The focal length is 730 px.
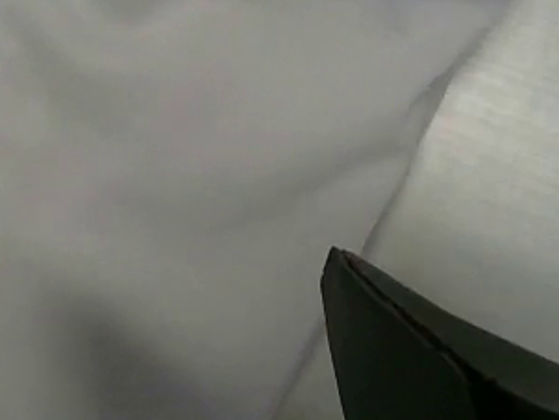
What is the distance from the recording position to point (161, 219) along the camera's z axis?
0.22m

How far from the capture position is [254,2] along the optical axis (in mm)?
217

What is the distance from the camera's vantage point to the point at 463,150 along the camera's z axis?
210 millimetres

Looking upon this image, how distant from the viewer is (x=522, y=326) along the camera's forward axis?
0.21 m

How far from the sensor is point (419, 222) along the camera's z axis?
21.2 cm

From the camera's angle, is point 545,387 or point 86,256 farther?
point 86,256

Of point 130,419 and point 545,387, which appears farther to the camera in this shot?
point 130,419

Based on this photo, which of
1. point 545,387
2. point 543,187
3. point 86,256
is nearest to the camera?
point 545,387

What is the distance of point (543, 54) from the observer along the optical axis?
0.675ft

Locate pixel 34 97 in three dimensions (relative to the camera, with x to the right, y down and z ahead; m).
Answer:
(-0.080, -0.037, 0.229)

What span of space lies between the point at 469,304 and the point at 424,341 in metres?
0.12

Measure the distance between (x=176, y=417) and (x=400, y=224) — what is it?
0.09 meters

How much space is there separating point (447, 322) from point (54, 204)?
155mm

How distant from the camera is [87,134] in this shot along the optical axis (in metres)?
0.23

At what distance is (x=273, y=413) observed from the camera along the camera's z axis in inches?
8.67

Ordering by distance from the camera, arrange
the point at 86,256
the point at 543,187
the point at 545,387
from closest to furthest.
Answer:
the point at 545,387
the point at 543,187
the point at 86,256

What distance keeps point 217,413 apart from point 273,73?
0.342ft

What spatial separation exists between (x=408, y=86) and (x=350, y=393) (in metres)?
0.10

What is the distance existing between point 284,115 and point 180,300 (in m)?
0.07

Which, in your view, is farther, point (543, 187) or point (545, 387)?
point (543, 187)

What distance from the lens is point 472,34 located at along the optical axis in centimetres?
20.8

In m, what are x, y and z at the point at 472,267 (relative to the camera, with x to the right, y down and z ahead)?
(0.052, 0.016, 0.211)

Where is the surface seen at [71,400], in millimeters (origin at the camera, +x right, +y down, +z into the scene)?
(-68, 62, 230)
